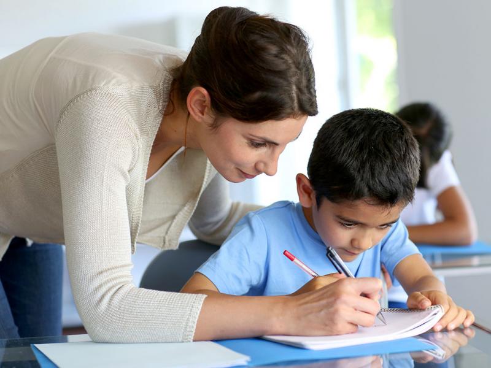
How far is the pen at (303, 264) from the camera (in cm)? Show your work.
Edge pixels: (283, 251), (316, 277)
True size across the line of sight: about 6.0 cm
Apparent size = sqrt((316 - 283)^2 + (277 - 251)^2) = 42 px
Focal length: about 1300 px
Depth = focal length * true size / apparent size = 1300 * 6.0 / 42 = 185.7 cm
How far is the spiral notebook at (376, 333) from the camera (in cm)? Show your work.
Edge pixels: (264, 339), (444, 314)
True size across the line of sight: about 24.1 cm
Apparent size = sqrt((444 - 264)^2 + (339 - 314)^2) = 182 px
Depth = focal length * true size / apparent size = 1300 * 24.1 / 182 = 172.1 cm
